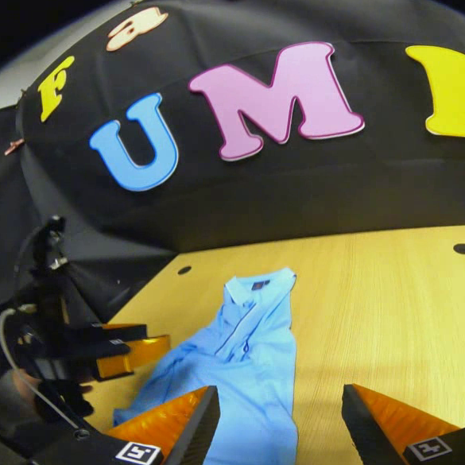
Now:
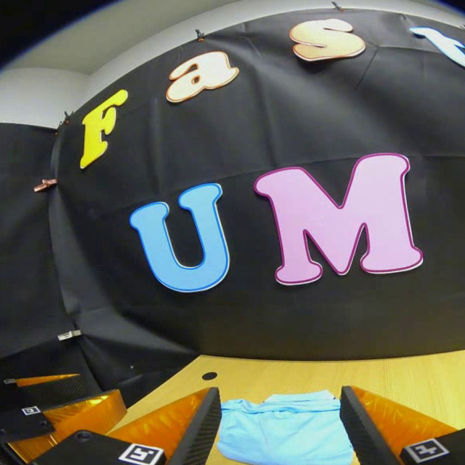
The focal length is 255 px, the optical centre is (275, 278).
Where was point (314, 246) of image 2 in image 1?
[251, 122]
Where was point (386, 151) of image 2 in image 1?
[309, 41]
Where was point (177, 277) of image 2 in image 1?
[137, 178]
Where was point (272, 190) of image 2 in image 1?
[204, 86]
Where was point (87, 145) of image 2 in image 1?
[45, 103]
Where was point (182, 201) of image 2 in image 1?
[129, 114]
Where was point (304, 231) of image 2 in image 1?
[239, 111]
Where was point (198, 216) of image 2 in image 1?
[145, 122]
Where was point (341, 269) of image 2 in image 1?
[281, 138]
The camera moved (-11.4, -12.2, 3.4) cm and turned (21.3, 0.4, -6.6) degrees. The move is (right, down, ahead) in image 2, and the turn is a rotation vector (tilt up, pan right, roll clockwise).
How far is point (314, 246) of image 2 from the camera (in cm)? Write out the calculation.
Match in image 1: (251, 122)
Lens distortion: too large to triangulate
Depth ≈ 58.5 cm
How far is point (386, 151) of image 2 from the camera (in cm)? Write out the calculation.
Match in image 1: (309, 41)
Lens distortion: too large to triangulate
Depth ≈ 46.0 cm
